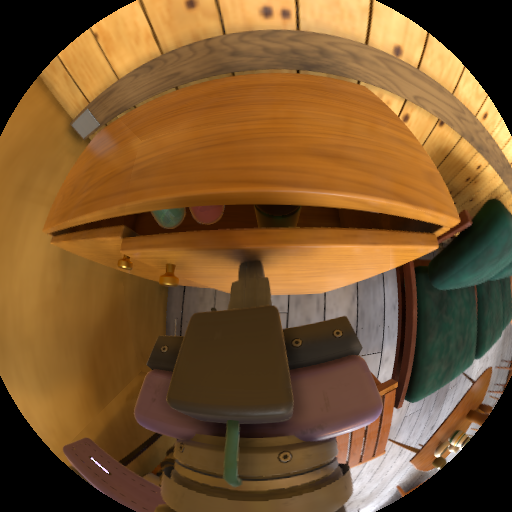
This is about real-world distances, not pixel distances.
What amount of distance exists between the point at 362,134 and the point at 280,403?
20.1 centimetres

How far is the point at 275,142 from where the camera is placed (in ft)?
0.38

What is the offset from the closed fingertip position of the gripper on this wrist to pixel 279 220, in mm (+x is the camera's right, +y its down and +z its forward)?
(37, -68, 84)

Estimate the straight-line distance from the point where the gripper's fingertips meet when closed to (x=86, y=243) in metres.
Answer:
0.26

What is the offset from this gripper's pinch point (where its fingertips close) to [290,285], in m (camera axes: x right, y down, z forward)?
(0.072, 0.043, 0.178)

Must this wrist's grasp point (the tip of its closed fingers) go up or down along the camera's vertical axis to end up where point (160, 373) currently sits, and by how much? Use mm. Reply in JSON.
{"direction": "down", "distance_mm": 34}

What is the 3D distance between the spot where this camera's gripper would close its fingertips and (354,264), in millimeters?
112

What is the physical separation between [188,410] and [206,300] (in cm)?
94.1

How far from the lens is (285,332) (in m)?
0.07

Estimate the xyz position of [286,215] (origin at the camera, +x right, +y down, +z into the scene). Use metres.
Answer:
(0.043, -0.058, 0.235)

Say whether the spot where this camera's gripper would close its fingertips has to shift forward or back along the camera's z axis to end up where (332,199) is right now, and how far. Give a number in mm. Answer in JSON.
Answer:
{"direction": "back", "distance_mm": 56}

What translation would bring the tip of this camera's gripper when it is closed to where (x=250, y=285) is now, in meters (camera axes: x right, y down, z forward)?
(-0.001, 0.004, -0.039)

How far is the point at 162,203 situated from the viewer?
0.383ft

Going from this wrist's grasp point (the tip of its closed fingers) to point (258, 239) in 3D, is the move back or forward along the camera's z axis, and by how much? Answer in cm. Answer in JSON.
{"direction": "back", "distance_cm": 3.4}

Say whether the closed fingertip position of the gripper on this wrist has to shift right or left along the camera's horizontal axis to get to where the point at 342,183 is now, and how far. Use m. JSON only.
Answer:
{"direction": "right", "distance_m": 0.061}

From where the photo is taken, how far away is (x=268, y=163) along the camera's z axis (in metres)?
0.11

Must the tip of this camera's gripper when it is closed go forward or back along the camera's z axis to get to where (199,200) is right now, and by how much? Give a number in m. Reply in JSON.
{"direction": "back", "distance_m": 0.043}

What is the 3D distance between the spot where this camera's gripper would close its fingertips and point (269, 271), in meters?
0.05

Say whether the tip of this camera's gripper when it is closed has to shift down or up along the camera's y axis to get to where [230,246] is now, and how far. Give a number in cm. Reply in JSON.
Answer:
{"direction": "up", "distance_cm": 2.3}

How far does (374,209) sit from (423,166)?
107 mm
